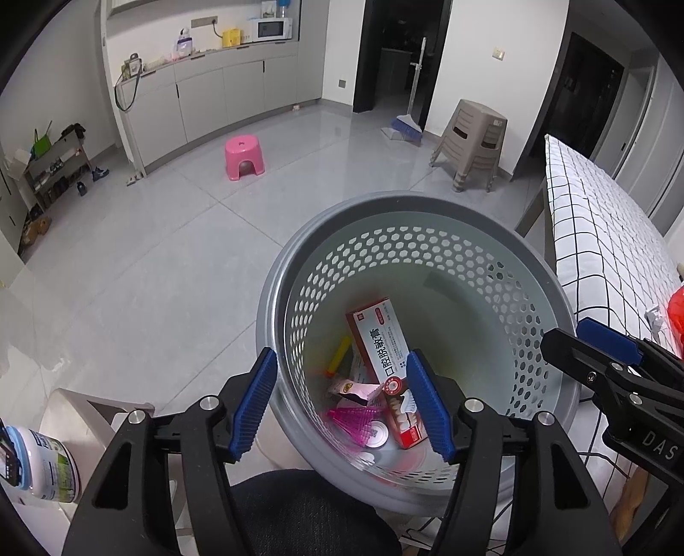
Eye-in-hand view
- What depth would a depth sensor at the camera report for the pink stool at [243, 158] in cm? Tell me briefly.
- Depth: 139.4 cm.
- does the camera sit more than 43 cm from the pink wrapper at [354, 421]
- no
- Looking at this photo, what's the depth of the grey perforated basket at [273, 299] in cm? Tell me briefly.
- About 16.1 cm from the camera.
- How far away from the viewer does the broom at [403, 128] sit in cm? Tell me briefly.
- Roughly 188.6 cm.
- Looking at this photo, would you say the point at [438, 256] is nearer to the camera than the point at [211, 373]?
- yes
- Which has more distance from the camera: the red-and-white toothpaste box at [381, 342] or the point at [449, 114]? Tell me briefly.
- The point at [449, 114] is the more distant one.
